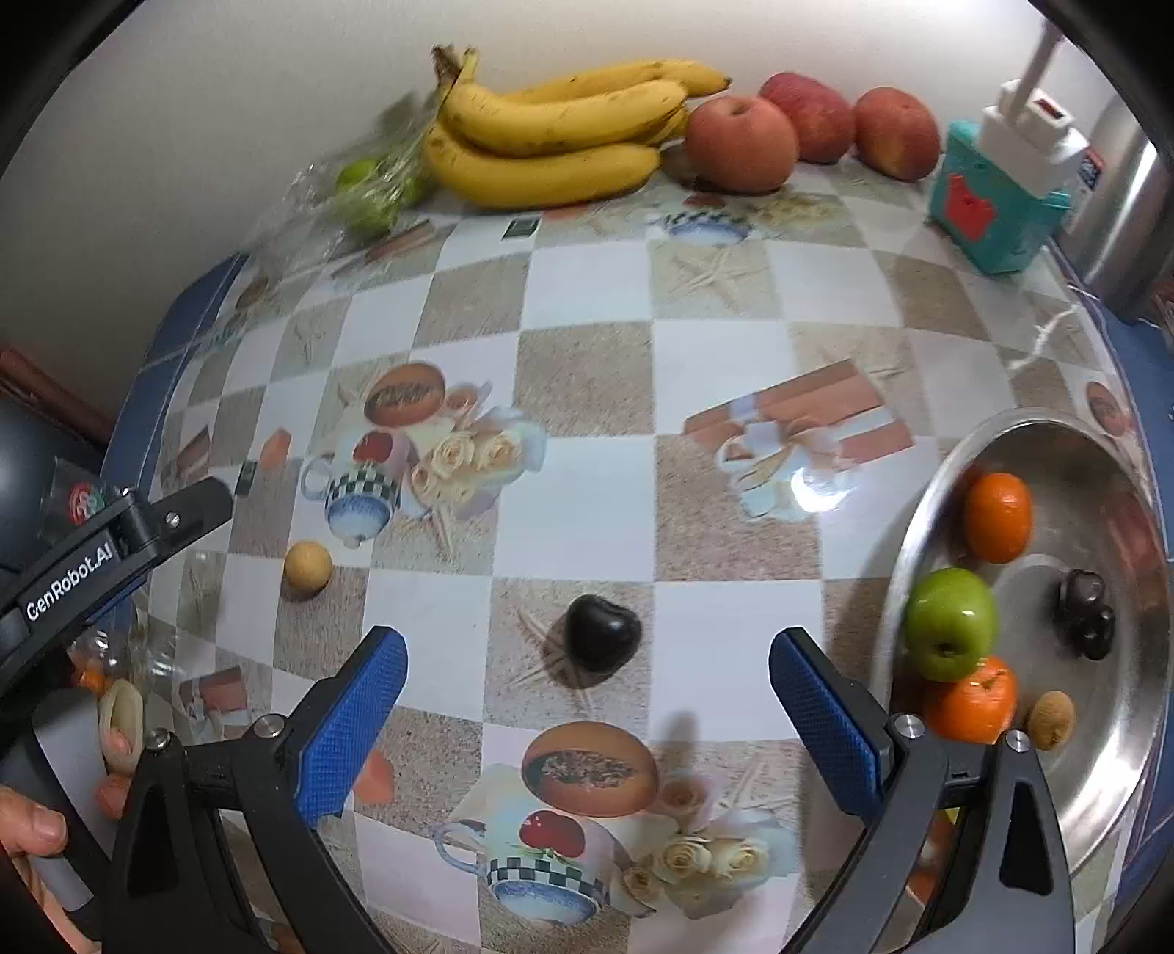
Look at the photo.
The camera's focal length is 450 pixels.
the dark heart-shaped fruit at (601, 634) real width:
3 centimetres
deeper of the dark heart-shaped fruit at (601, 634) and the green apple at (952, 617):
The dark heart-shaped fruit
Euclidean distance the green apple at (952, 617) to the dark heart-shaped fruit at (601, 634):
11 centimetres
